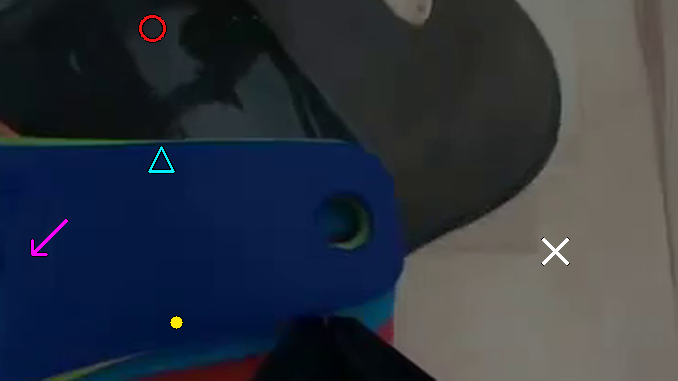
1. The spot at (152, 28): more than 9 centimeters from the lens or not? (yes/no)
yes
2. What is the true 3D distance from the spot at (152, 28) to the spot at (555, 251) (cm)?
14.6
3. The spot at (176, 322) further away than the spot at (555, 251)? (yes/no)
no
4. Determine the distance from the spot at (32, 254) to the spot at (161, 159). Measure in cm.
2.4
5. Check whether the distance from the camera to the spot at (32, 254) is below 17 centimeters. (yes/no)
yes
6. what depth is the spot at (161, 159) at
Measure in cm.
9.5
